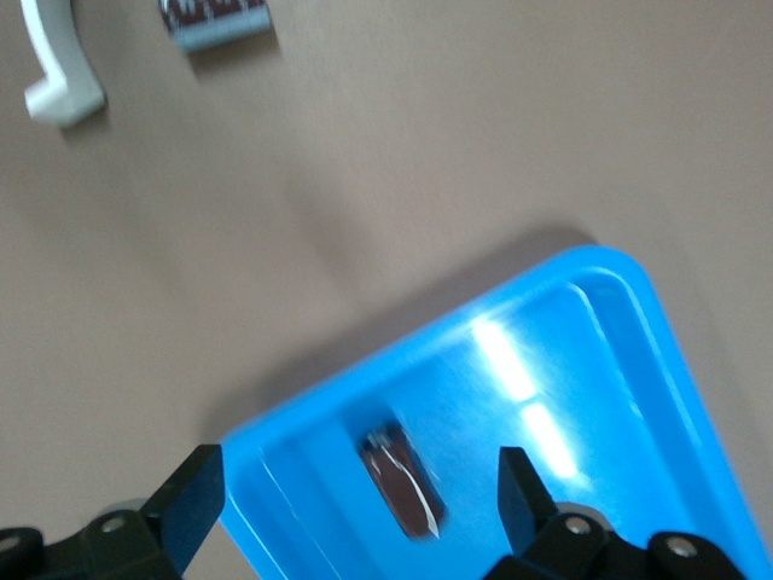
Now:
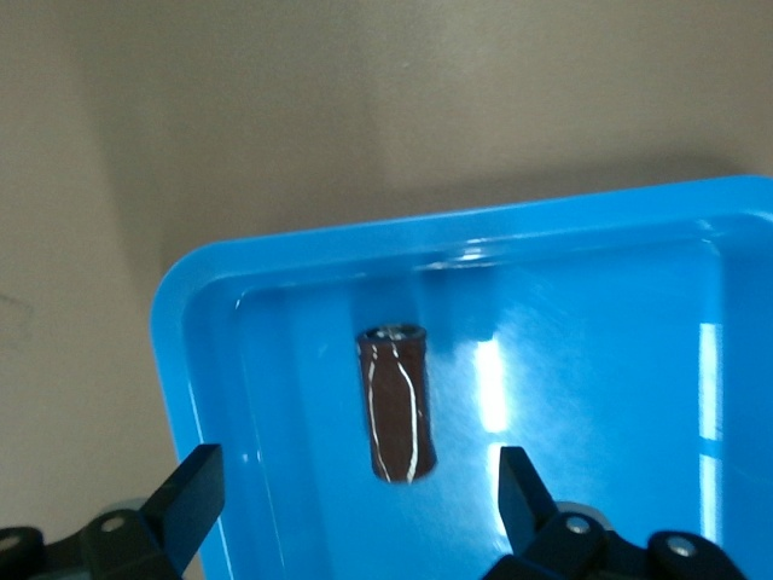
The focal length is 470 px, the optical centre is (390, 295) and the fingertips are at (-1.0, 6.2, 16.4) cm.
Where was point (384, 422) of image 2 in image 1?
[399, 502]
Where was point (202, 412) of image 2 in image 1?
[265, 540]
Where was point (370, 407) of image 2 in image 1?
[385, 495]
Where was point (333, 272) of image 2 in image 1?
[324, 413]
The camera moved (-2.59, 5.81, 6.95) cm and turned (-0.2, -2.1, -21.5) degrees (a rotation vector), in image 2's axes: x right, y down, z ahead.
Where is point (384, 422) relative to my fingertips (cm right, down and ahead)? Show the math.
Match in image 1: (399, 502)
Lens distortion: small
Corrected for the turn = (399, 502) rotated by (0.2, 2.1, 21.5) degrees = (340, 492)
Parallax in y = 492 − 422 = 70 px
Pixels from centre = 492 − 295 = 197 px
Depth = (focal length × move down − pixels from centre × move ahead) ÷ parallax = (470 × 5.81 − 197 × 6.95) ÷ 70 = (2730.7 − 1369.15) ÷ 70 = 1361.55 ÷ 70 = 19.5 cm
Right of the camera = (x − centre x) × depth ÷ focal length = (384 − 390) × 19.5 ÷ 470 = -0.2 cm
Down from the camera = (y − centre y) × depth ÷ focal length = (422 − 295) × 19.5 ÷ 470 = 5.3 cm
Offset = (right, down, depth) − fingertips = (-0.2, 5.3, 19.5) − (-1.0, 6.2, 16.4) = (0.8, -0.9, 3.1) cm
Between the fingers? no
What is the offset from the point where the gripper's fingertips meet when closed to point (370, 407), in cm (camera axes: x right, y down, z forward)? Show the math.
Match in image 1: (385, 495)
Lens distortion: small
Corrected for the turn = (385, 495) rotated by (0.2, 2.1, 21.5) degrees = (329, 480)
Parallax in y = 480 − 407 = 73 px
Pixels from centre = 480 − 295 = 185 px
Depth = (focal length × move down − pixels from centre × move ahead) ÷ parallax = (470 × 5.81 − 185 × 6.95) ÷ 73 = (2730.7 − 1285.75) ÷ 73 = 1444.95 ÷ 73 = 19.8 cm
Right of the camera = (x − centre x) × depth ÷ focal length = (370 − 390) × 19.8 ÷ 470 = -0.8 cm
Down from the camera = (y − centre y) × depth ÷ focal length = (407 − 295) × 19.8 ÷ 470 = 4.7 cm
Offset = (right, down, depth) − fingertips = (-0.8, 4.7, 19.8) − (-1.0, 6.2, 16.4) = (0.2, -1.5, 3.4) cm
Between the fingers? no
